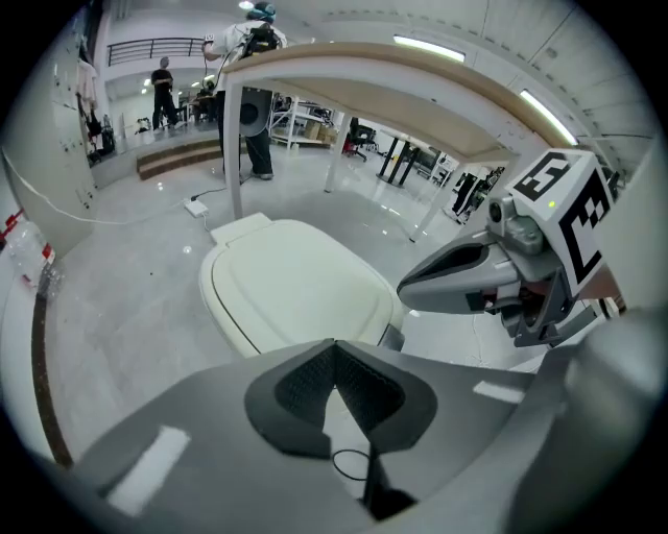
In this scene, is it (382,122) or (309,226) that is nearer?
(309,226)

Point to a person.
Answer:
(164, 90)

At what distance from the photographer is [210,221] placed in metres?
0.775

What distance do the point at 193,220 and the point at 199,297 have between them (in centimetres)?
56.0

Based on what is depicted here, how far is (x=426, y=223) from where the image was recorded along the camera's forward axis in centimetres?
107.7

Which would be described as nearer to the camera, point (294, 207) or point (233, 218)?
point (233, 218)

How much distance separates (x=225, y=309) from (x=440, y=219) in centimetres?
251.4

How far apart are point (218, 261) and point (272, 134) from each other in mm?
3602

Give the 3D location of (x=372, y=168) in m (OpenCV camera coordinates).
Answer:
(0.794, -1.944, 2.860)

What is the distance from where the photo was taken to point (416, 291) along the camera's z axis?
0.132m

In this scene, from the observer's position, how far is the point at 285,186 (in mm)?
1287

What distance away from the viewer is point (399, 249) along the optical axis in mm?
1070

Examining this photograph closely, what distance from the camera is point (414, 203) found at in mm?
1998

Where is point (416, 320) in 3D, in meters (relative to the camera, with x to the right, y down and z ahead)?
(0.420, 0.284, 0.708)

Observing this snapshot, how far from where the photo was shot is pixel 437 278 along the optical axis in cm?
12.3

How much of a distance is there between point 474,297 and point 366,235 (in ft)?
3.339

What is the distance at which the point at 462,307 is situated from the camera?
0.342 feet

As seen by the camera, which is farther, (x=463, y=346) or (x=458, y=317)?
(x=458, y=317)
